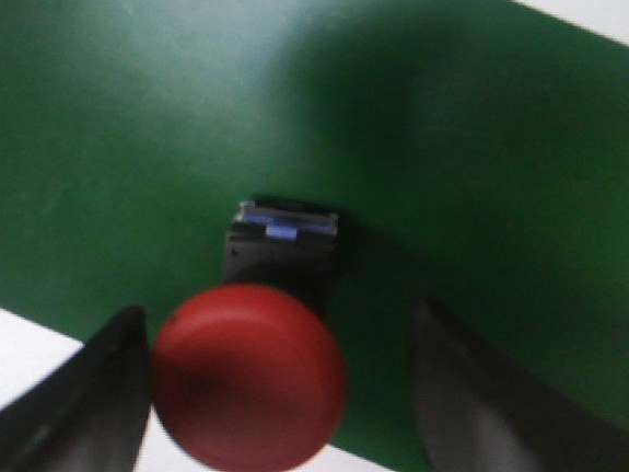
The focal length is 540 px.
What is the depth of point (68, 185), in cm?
17.8
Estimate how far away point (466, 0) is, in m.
0.149
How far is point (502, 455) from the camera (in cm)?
7.3
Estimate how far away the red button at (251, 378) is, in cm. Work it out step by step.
Physical size ~ 3.8 cm
Opposite edges: (151, 378), (345, 378)
Size in pixels = 345 - 151 = 194 px
Depth = focal length * physical size / size in pixels = 540 * 3.8 / 194 = 10.6 cm
